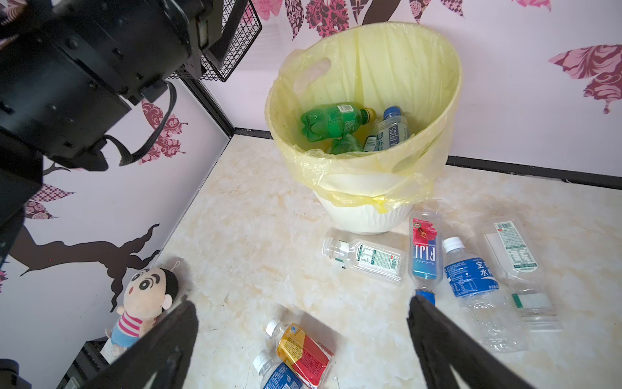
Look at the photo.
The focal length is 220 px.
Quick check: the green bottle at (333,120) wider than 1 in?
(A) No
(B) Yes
(B)

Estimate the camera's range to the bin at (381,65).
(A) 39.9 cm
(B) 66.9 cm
(A)

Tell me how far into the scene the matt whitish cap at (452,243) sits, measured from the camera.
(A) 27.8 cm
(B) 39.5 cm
(B)

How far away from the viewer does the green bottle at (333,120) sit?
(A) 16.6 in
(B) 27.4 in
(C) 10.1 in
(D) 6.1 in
(A)

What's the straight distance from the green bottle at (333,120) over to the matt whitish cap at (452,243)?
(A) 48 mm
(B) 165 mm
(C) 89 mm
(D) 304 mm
(D)

